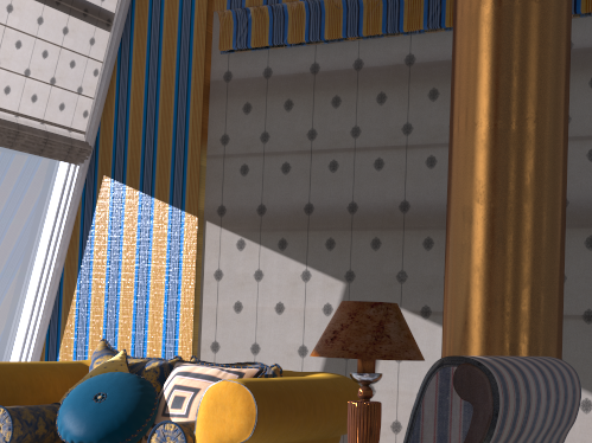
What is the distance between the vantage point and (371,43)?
260 inches

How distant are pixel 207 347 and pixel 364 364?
308cm

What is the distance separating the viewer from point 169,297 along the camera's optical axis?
710 cm

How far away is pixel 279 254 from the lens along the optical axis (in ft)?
22.2

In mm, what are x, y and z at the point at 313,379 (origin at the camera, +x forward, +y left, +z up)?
(4769, -81, -722)

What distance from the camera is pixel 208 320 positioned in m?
6.97

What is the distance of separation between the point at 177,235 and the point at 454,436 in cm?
495

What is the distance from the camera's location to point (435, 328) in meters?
6.17

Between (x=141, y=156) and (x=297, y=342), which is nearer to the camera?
(x=297, y=342)

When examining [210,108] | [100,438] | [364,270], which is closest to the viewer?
[100,438]

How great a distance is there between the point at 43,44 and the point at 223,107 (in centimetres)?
122

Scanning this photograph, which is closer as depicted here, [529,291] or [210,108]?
[529,291]

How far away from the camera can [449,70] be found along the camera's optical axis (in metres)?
6.32

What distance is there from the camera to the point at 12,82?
6.84m

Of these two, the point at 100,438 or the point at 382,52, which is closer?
the point at 100,438

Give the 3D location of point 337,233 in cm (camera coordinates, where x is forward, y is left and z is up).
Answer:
(656, -26, -8)

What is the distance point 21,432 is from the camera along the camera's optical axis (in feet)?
16.0

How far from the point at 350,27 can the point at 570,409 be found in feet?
13.7

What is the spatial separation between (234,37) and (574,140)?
2.40 meters

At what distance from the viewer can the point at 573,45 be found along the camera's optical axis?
235 inches

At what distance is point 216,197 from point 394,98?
1.40 metres

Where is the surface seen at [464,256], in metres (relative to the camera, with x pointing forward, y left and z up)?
(4.24, -0.68, -0.14)

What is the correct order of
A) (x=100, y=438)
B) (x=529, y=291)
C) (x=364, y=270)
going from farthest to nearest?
(x=364, y=270)
(x=100, y=438)
(x=529, y=291)
